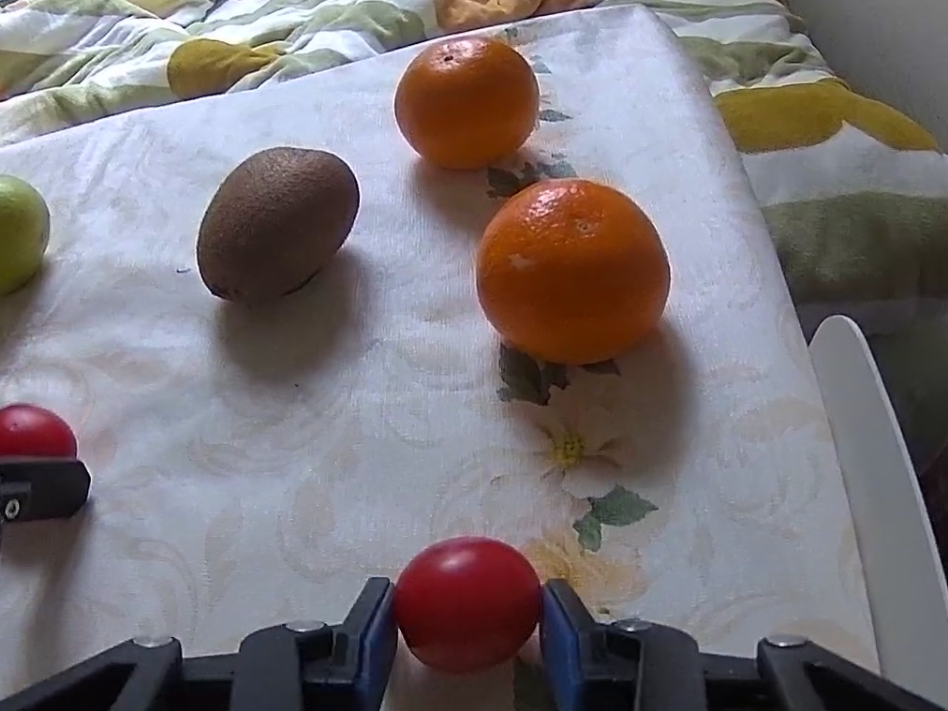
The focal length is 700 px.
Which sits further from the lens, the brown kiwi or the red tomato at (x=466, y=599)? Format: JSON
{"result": "brown kiwi"}
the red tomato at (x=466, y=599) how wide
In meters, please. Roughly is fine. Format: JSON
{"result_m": 0.03}
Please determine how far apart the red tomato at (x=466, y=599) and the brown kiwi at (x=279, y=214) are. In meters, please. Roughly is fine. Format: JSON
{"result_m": 0.14}
